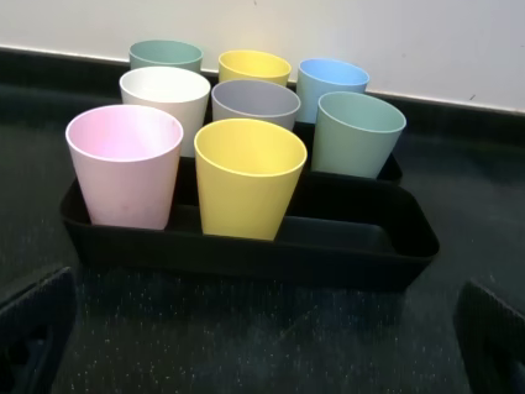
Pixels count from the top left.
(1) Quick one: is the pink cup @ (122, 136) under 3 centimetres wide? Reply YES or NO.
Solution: NO
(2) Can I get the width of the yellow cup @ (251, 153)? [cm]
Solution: 6.3 centimetres
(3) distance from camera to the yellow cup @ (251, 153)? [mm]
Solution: 303 millimetres
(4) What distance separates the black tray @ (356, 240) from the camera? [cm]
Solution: 33.4 centimetres
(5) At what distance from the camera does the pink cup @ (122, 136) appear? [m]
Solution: 0.298 metres
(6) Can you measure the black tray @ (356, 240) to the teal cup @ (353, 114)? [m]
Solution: 0.121 metres
